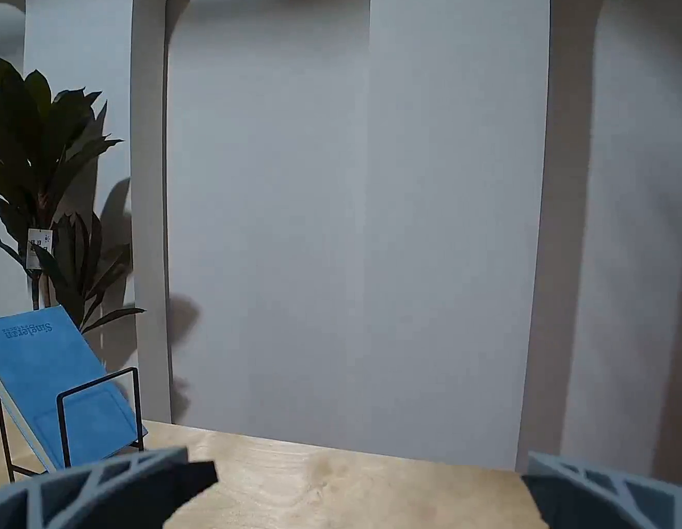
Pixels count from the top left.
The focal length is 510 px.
Question: distance pixel (x=112, y=304) and pixel (x=445, y=68)
(in feet)
Answer: 4.3 ft

Question: Which would the camera see as farther away: pixel (x=152, y=181) or pixel (x=445, y=68)?
Answer: pixel (x=152, y=181)

Question: Does pixel (x=602, y=161) appear deeper in the image than pixel (x=112, y=304)? Return a boolean.
Answer: false

Question: Pixel (x=200, y=205) — depth? (in feet)
Answer: 6.0 ft

Question: Pixel (x=165, y=27) — depth? (in feet)
Answer: 5.9 ft

